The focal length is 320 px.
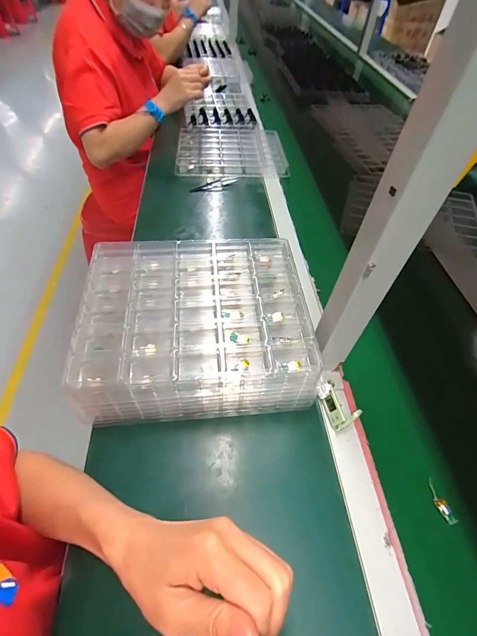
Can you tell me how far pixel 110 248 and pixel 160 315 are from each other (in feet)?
0.482

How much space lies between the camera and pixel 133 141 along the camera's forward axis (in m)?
0.878

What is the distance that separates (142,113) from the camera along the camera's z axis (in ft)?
2.580

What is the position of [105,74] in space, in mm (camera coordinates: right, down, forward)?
(-313, -576, 759)

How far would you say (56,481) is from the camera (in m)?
0.310

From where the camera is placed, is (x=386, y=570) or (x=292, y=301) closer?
(x=386, y=570)

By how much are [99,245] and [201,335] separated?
212 millimetres

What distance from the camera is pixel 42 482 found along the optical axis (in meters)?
0.307

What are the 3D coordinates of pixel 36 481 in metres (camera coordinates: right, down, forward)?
(-0.191, 0.156, 0.308)

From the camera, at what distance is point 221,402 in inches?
15.84

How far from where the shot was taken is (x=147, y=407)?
1.258 feet

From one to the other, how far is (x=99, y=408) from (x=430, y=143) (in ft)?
1.323

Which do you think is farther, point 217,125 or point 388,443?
point 217,125

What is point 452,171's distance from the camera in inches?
9.69

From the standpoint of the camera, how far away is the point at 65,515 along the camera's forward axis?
0.894ft

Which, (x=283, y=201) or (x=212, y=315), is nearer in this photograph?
(x=212, y=315)

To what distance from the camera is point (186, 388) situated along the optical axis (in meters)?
0.373

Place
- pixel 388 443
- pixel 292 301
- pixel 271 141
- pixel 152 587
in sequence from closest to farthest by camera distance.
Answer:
1. pixel 152 587
2. pixel 292 301
3. pixel 388 443
4. pixel 271 141

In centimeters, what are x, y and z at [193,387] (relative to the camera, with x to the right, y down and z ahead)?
(-5.2, 8.0, 37.3)

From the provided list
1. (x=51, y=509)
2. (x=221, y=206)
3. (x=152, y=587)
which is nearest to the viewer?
(x=152, y=587)

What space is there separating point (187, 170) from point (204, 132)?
200mm

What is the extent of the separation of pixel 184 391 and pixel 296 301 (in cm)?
19.3

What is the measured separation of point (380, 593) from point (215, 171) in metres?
0.833
